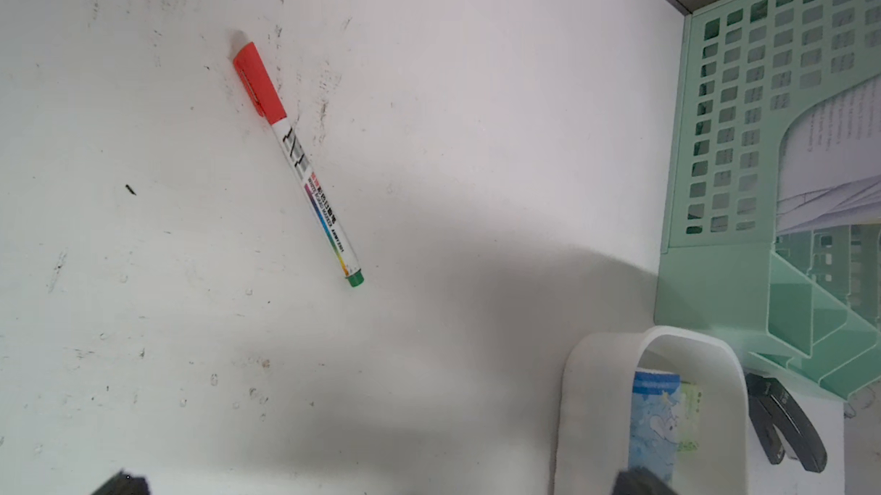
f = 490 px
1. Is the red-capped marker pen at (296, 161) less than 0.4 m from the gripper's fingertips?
yes
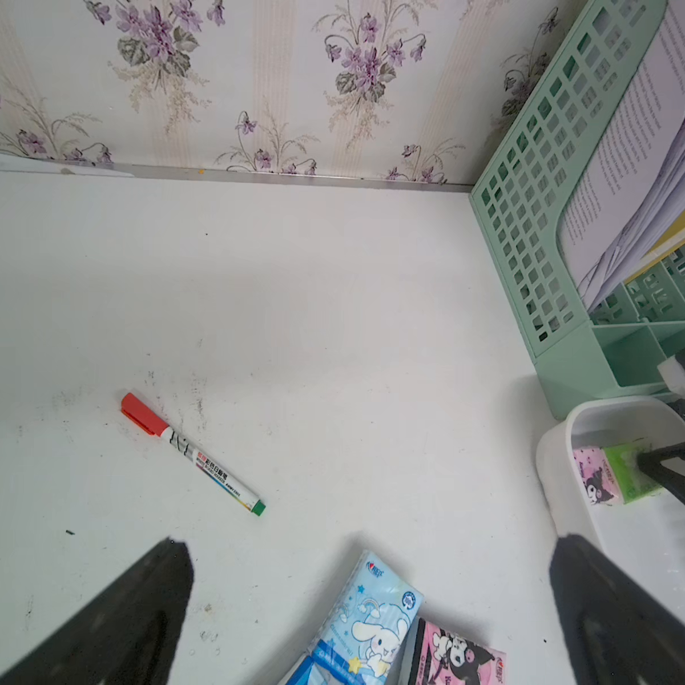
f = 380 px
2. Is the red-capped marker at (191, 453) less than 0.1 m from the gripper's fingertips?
no
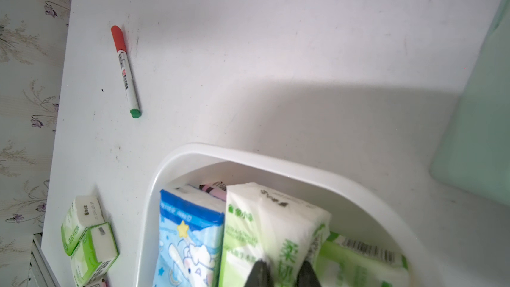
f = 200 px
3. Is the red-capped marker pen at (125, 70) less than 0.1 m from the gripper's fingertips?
no
